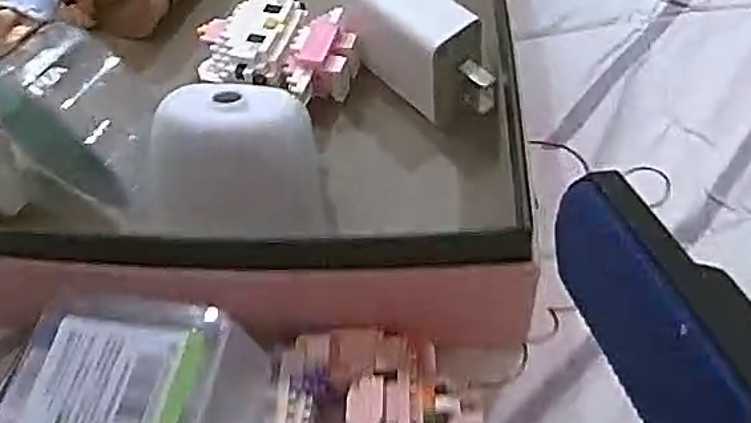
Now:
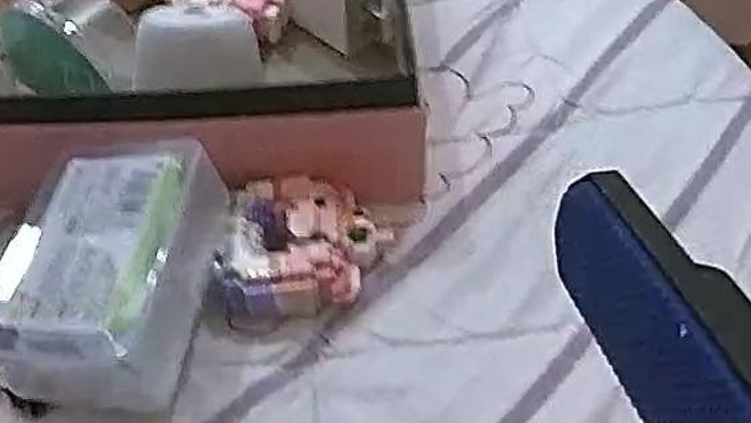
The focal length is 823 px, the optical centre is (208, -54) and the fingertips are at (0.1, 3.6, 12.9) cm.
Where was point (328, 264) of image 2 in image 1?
out of view
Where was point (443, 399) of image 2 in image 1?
out of view
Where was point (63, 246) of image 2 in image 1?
out of view
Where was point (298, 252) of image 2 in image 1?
out of view
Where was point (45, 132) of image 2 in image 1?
[34, 266]
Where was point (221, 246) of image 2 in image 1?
out of view
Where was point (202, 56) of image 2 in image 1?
[237, 175]
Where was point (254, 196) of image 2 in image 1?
[304, 357]
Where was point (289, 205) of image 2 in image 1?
[348, 377]
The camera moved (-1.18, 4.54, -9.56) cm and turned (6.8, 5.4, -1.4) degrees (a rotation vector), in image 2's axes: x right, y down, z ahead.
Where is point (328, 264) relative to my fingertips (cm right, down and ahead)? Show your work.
In image 1: out of view, so can't triangulate
Depth by eye ≈ 25.2 cm
Right of the camera ≈ 3.9 cm
Down from the camera ≈ 10.4 cm
From the fingertips = (right, down, depth) - fingertips = (3.9, 10.4, 25.2) - (0.1, 3.6, 12.9) = (3.8, 6.8, 12.3) cm
Between the fingers? no
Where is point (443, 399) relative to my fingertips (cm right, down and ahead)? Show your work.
In image 1: out of view, so can't triangulate
Depth by eye ≈ 21.6 cm
Right of the camera ≈ 7.2 cm
Down from the camera ≈ 13.8 cm
From the fingertips = (right, down, depth) - fingertips = (7.2, 13.8, 21.6) - (0.1, 3.6, 12.9) = (7.1, 10.2, 8.7) cm
Between the fingers? no
